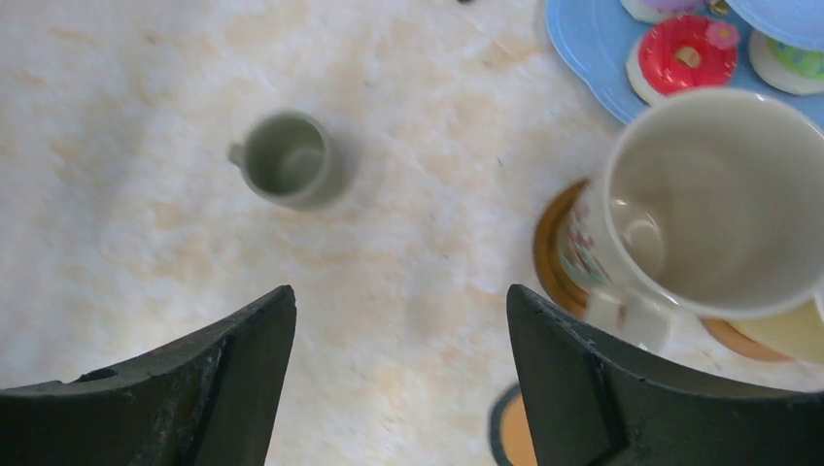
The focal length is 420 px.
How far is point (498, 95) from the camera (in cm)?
33.4
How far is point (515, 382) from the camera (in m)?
0.30
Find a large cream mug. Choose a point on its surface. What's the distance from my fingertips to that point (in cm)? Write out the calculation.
Where the fingertips would meet: pixel (401, 293), depth ≈ 14.9 cm
Large cream mug: pixel (691, 238), depth ≈ 25.2 cm
Forward = object depth - fingertip depth = 25.2 - 14.9 = 10.3 cm
Right of the fingertips ≈ 17.2 cm
Down from the fingertips ≈ -1.9 cm
Straight-line distance = √(forward² + right² + down²) = √(10.3² + 17.2² + (-1.9)²) = 20.1 cm
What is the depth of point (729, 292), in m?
0.19
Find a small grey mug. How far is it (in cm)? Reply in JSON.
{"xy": [287, 160], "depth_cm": 33.4}
